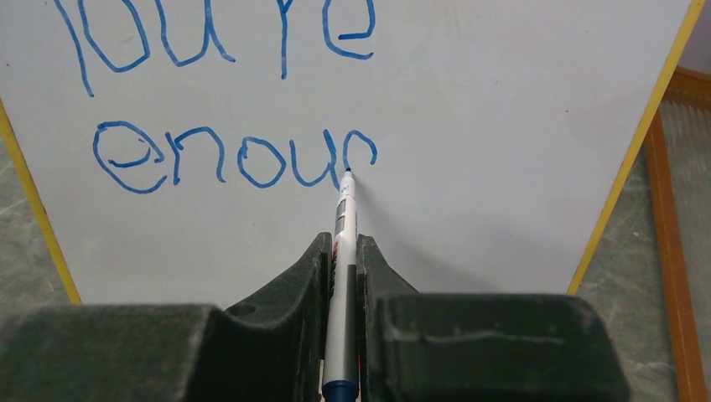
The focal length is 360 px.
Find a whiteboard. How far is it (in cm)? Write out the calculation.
Location: (196, 108)
Edges: (23, 152), (625, 152)
Size in pixels = 625 - 23 = 602 px
Real size: about 33.4 cm
Depth = focal length * real size / size in pixels = 360 * 33.4 / 602 = 20.0 cm
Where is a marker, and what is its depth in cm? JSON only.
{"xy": [344, 387], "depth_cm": 8.7}
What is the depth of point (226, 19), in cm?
17.0
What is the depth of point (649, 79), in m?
0.188
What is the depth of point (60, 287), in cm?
28.4
